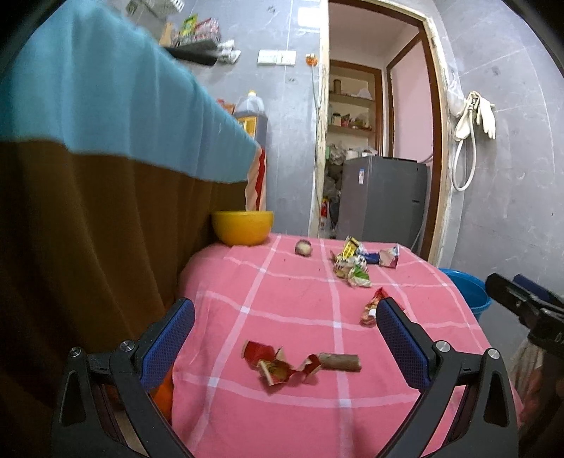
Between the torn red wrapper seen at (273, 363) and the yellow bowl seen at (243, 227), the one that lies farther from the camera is the yellow bowl.
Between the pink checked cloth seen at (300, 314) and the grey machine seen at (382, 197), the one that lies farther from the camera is the grey machine.
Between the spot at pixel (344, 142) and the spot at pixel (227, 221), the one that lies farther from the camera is the spot at pixel (344, 142).
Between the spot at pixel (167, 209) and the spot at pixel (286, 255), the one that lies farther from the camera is the spot at pixel (286, 255).
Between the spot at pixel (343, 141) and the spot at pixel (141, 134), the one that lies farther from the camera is the spot at pixel (343, 141).
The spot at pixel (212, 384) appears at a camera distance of 13.6 cm.
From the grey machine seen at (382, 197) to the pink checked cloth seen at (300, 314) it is 124.2 cm.
